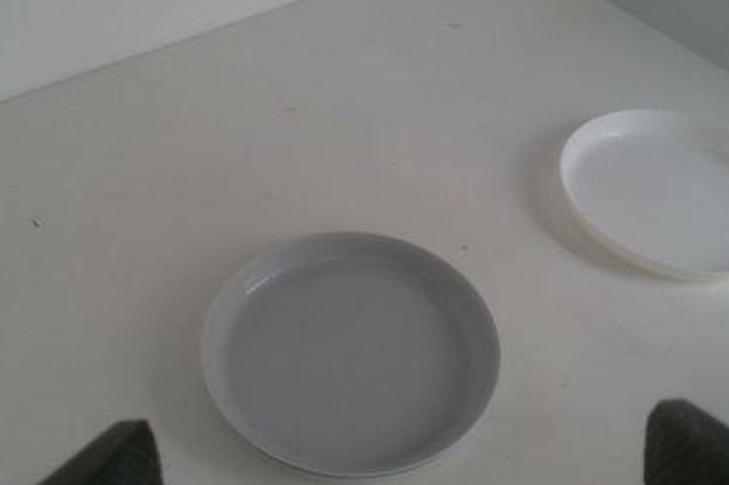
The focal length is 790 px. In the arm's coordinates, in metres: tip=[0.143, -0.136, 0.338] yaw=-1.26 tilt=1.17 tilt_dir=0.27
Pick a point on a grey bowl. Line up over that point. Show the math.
Grey bowl: pixel (347, 352)
Spot straight below the gripper: below the image
Error right in the image ≈ -0.002 m
Error up in the image ≈ 0.253 m
Image right, in the arm's axes = (cos(yaw), sin(yaw)) = (cos(-1.26), sin(-1.26)) = (0.306, -0.952)
Image up, in the arm's axes = (-sin(yaw), cos(yaw)) = (0.952, 0.306)
Move = error right × image right + error up × image up = -0.002 × (0.306, -0.952) + 0.253 × (0.952, 0.306) = (0.240, 0.079) m
Goal = tip + move = (0.143, -0.136) + (0.240, 0.079) = (0.383, -0.057) m
Length of the move = √(0.240² + 0.079²) = 0.253 m
Lined up already (within 0.02 m)? 0.253 ≥ 0.02, so no
